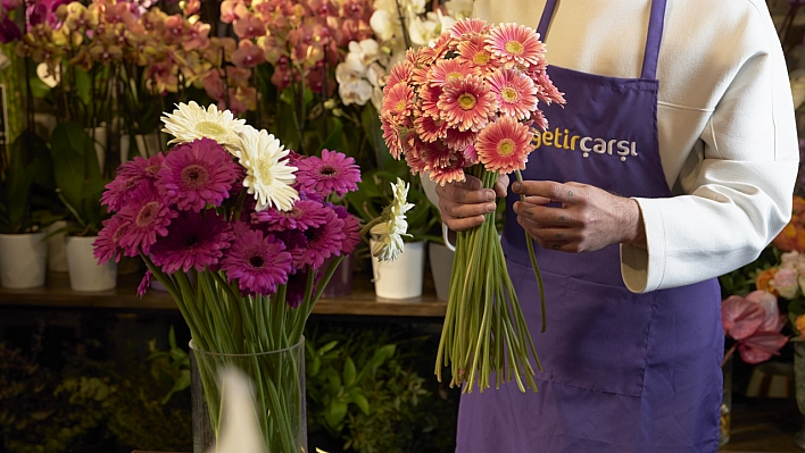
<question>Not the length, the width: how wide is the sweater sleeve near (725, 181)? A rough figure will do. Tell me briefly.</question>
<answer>0.2 m</answer>
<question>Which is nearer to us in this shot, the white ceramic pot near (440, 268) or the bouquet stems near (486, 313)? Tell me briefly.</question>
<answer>The bouquet stems, by the look of it.</answer>
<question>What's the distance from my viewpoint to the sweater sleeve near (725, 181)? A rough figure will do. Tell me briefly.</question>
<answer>Maybe 2.1 m.</answer>
